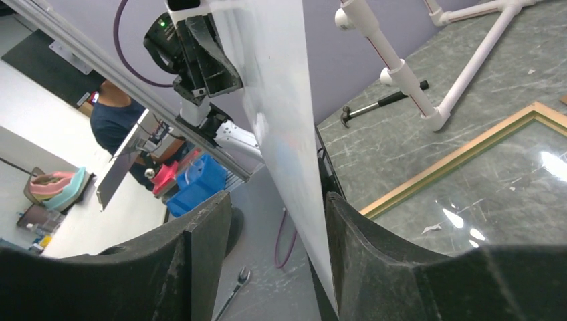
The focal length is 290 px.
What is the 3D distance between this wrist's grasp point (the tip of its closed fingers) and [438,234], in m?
0.43

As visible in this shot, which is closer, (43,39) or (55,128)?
(43,39)

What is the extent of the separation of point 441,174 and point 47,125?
355.3 centimetres

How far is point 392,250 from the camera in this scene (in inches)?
2.92

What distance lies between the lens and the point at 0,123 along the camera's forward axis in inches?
100.55

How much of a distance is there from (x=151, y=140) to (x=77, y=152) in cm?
253.5

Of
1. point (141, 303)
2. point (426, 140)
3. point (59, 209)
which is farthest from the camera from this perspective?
point (59, 209)

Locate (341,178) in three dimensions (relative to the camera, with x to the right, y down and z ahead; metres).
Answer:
(0.129, 0.048, 0.713)

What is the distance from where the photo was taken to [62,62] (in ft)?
2.83

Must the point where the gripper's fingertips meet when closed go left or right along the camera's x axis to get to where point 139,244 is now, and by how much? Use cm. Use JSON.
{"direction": "left", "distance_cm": 3.5}

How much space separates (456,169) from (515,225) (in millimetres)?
136

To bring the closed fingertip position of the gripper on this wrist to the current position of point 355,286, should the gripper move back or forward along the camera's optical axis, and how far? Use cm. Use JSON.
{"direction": "back", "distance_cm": 6.9}

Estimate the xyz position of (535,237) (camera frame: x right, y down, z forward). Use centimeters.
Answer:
(33.6, 10.6, 39.0)

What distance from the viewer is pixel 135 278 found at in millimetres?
56

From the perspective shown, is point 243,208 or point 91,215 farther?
point 91,215

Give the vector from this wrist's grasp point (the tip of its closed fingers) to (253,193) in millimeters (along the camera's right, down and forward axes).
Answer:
(-110, 93, 792)

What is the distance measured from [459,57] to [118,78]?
0.87 metres

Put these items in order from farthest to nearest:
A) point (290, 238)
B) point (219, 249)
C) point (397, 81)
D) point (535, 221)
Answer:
point (290, 238) → point (397, 81) → point (535, 221) → point (219, 249)

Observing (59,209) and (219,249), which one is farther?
(59,209)

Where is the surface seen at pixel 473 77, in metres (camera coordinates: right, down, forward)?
(0.394, -0.175, 0.614)

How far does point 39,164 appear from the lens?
2.76 meters

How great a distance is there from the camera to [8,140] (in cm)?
260.4

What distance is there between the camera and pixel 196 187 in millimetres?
1049

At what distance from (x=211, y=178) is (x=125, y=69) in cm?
45.2

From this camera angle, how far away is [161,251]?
0.07m

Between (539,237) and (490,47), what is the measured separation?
16.98 inches

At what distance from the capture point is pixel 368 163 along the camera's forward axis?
0.68 metres
